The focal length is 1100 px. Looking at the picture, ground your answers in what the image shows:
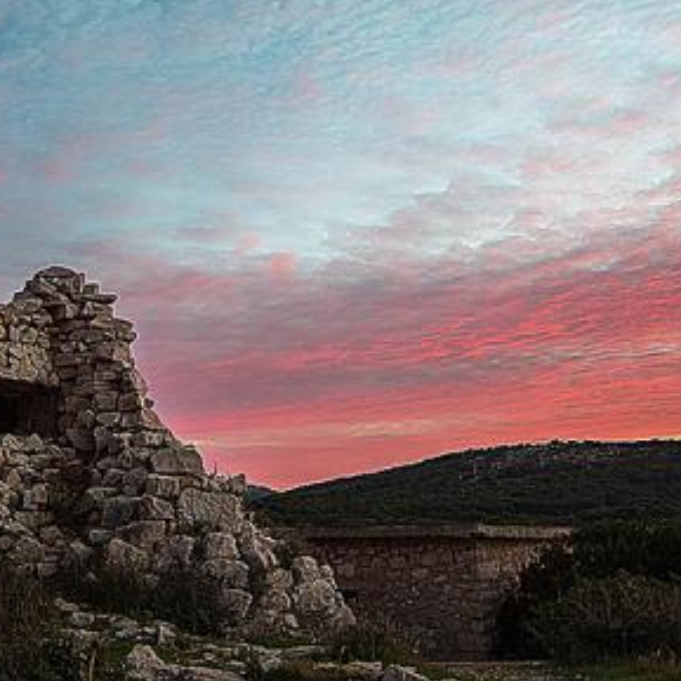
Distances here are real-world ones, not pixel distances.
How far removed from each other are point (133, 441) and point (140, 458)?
325 millimetres

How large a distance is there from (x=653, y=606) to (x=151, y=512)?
6087 millimetres

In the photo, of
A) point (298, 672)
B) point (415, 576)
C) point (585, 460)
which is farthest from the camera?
point (585, 460)

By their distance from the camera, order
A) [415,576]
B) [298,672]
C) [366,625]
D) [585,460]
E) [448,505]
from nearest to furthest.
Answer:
[298,672], [366,625], [415,576], [448,505], [585,460]

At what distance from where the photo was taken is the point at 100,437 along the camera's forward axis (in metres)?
15.0

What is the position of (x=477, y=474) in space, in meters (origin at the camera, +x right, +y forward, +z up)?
(5.47, 45.51, -5.32)

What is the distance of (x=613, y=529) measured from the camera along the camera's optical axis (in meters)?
19.1

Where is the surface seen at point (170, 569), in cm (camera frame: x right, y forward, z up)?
(-199, 1314, -263)

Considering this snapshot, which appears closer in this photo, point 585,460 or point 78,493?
point 78,493

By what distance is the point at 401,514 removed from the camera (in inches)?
1284

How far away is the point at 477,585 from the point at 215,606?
6.49m

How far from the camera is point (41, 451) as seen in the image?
14634mm

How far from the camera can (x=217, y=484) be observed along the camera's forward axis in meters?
15.0

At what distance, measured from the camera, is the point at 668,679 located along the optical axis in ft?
34.8

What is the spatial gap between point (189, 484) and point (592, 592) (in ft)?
17.7

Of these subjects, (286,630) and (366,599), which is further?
(366,599)

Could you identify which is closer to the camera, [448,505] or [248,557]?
[248,557]

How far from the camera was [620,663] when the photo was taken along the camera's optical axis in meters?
12.5

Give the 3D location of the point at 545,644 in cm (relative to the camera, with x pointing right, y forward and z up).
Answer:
(257, 1453, -378)

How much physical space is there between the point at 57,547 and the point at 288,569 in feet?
9.45

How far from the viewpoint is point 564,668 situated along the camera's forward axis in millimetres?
12888

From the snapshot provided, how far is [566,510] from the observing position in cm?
3498

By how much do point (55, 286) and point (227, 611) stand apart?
5.72 metres
